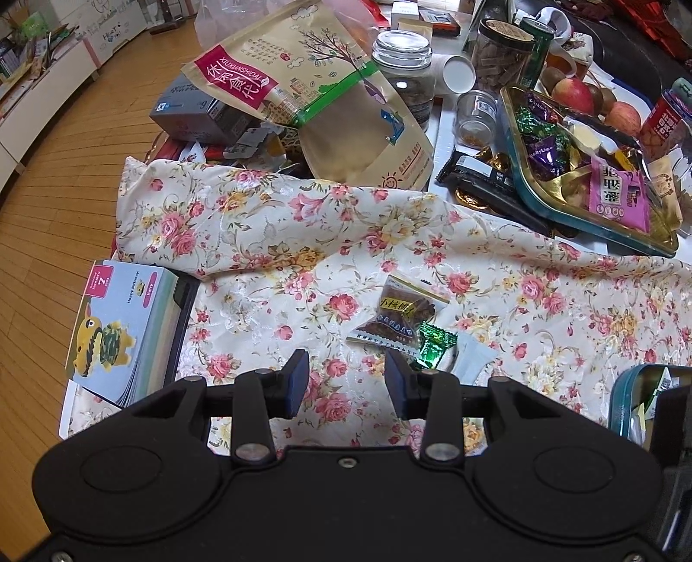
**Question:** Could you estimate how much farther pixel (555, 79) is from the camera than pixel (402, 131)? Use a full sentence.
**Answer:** Pixel (555, 79) is more remote from the camera than pixel (402, 131) by 10.6 cm.

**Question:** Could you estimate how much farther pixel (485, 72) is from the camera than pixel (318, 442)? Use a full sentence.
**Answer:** Pixel (485, 72) is more remote from the camera than pixel (318, 442) by 11.5 cm.

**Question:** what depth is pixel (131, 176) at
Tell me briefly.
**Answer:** The photo places pixel (131, 176) at a depth of 24.7 cm.

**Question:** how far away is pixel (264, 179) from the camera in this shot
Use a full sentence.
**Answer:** The distance from the camera to pixel (264, 179) comes out to 26.0 cm.

